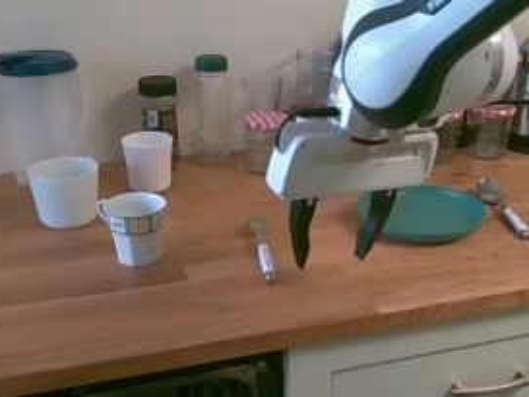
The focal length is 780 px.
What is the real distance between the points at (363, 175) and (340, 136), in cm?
6.3
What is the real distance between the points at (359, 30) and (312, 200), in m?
0.228
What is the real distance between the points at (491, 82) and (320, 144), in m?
0.180
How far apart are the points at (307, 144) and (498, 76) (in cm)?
19.4
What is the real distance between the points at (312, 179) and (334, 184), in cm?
3.0
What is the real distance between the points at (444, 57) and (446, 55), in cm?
0.2
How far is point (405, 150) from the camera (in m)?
0.850
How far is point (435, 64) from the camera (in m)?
0.608
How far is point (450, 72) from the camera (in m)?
0.625
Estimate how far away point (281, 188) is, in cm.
79.3
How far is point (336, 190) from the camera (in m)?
0.829
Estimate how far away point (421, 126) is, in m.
0.816
